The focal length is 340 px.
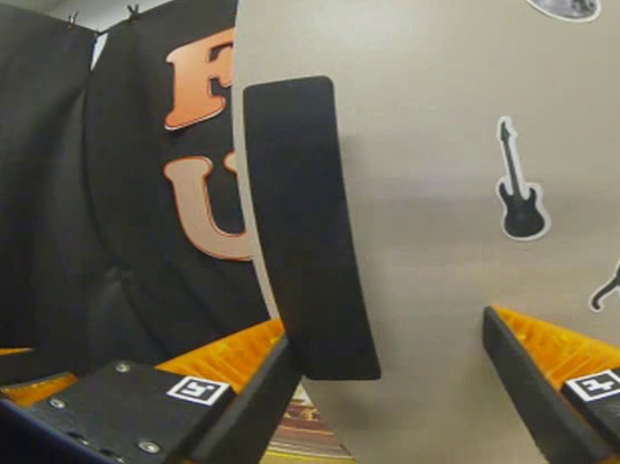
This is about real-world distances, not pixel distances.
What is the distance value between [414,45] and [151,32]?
0.878 meters

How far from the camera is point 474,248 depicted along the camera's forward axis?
0.149 metres

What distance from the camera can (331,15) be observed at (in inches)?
5.68

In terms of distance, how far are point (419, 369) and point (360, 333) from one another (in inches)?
2.76

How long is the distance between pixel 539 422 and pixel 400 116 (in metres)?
0.153

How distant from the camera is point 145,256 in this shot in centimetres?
78.7

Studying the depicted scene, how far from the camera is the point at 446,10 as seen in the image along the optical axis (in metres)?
0.128

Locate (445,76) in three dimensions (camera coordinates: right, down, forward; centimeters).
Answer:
(6.1, -8.3, 13.6)

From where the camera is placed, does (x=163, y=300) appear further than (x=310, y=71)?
Yes

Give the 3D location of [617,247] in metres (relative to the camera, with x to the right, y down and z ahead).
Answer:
(0.160, 0.016, 0.126)

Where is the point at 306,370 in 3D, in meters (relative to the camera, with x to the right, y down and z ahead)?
(-0.005, 0.068, 0.136)

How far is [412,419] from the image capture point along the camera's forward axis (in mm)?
178

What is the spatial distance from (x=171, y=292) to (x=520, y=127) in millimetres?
868

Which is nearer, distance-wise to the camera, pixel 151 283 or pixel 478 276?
pixel 478 276

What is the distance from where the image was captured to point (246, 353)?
0.393ft

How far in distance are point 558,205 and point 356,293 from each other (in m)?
0.110

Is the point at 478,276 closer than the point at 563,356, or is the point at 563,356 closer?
the point at 563,356

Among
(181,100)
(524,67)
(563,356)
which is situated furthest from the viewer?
(181,100)

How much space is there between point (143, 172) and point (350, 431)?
0.771 metres

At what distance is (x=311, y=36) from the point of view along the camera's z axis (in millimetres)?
149

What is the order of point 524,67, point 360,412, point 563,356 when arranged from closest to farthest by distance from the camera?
point 563,356 → point 524,67 → point 360,412

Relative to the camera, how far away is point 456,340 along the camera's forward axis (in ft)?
0.526

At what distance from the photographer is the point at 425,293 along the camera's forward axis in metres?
0.159
